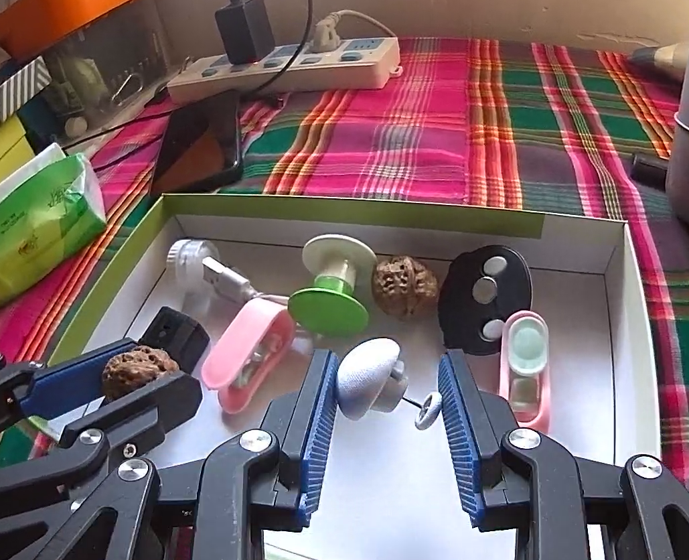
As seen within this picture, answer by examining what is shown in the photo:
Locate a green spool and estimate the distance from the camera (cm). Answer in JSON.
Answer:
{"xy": [331, 293], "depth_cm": 15.3}

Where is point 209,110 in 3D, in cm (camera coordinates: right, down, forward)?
(-12.9, -15.5, 34.6)

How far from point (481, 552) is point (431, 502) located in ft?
0.086

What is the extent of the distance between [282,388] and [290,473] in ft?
0.305

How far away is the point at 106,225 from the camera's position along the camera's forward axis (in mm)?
277

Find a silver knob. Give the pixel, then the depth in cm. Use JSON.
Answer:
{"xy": [365, 386], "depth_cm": 10.6}

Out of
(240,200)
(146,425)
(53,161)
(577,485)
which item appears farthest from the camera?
(53,161)

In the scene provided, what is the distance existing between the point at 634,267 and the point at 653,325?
0.143ft

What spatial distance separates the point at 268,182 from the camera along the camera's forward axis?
0.261 m

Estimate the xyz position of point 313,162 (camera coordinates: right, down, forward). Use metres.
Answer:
(-0.022, -0.078, 0.266)

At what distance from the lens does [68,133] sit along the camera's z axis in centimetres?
43.8

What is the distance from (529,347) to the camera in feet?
0.426

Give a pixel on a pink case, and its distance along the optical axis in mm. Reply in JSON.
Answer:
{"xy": [248, 350], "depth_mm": 154}

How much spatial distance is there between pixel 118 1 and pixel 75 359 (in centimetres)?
46.8

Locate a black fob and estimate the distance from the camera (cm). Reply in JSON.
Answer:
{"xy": [486, 293], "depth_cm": 14.6}

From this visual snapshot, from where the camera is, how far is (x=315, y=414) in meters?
0.093

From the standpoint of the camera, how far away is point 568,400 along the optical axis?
13.7 cm

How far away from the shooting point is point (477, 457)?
7.3 centimetres

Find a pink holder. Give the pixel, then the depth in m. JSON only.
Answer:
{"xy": [526, 366], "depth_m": 0.126}

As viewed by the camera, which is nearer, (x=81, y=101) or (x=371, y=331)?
(x=371, y=331)

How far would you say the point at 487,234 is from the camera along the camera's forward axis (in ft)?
0.560

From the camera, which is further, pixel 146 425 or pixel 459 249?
pixel 459 249
